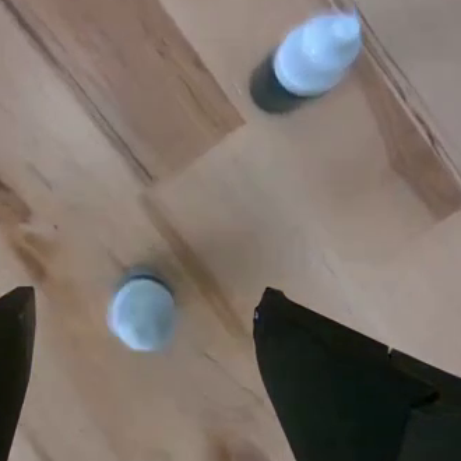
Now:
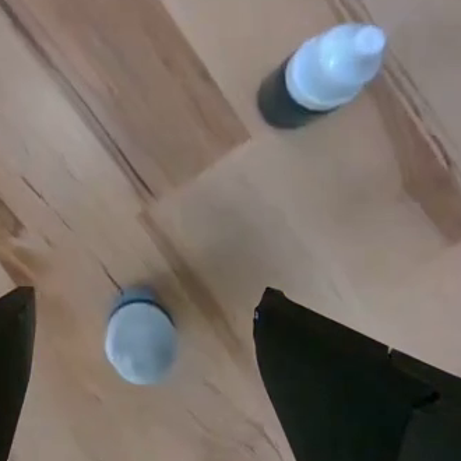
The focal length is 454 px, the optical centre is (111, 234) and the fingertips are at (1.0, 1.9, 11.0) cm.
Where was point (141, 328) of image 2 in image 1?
[143, 300]
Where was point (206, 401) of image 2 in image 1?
[204, 371]
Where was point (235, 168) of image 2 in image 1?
[230, 152]
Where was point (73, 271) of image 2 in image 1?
[80, 253]
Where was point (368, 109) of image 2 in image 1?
[353, 92]
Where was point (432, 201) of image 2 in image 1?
[418, 179]
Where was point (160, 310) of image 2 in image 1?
[160, 285]
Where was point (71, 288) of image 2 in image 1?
[78, 269]
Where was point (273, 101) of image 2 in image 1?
[264, 89]
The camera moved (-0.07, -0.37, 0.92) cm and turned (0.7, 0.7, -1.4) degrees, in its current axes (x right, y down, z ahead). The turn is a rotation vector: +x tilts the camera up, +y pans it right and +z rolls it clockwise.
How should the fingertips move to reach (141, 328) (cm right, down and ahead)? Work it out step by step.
In image 1: (143, 300)
Lens distortion: small
Without the rotation = (143, 300) rotated by (-0.7, -0.7, 1.4) degrees = (136, 306)
Disparity in y = 306 - 328 = -22 px
Pixels from centre = 306 - 234 = 72 px
Depth = (focal length * move down - pixels from centre * move ahead) / disparity = (454 * (-0.37) - 72 * 0.92) / (-22) = (-167.98 - 66.24) / (-22) = -234.22 / (-22) = 10.6 cm
Right of the camera = (x - centre x) * depth / focal length = (141 - 111) * 10.6 / 454 = 0.7 cm
Down from the camera = (y - centre y) * depth / focal length = (328 - 234) * 10.6 / 454 = 2.2 cm
Offset = (right, down, depth) - fingertips = (0.7, 2.2, 10.6) - (1.0, 1.9, 11.0) = (-0.3, 0.3, -0.4) cm
Between the fingers? yes
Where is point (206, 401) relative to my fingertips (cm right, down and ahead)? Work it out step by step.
In image 1: (204, 371)
Lens distortion: small
Without the rotation = (204, 371) rotated by (-0.7, -0.7, 1.4) degrees = (195, 379)
Disparity in y = 379 - 401 = -22 px
Pixels from centre = 379 - 234 = 145 px
Depth = (focal length * move down - pixels from centre * move ahead) / disparity = (454 * (-0.37) - 145 * 0.92) / (-22) = (-167.98 - 133.4) / (-22) = -301.38 / (-22) = 13.7 cm
Right of the camera = (x - centre x) * depth / focal length = (206 - 111) * 13.7 / 454 = 2.9 cm
Down from the camera = (y - centre y) * depth / focal length = (401 - 234) * 13.7 / 454 = 5.0 cm
Offset = (right, down, depth) - fingertips = (2.9, 5.0, 13.7) - (1.0, 1.9, 11.0) = (1.9, 3.1, 2.7) cm
Between the fingers? no
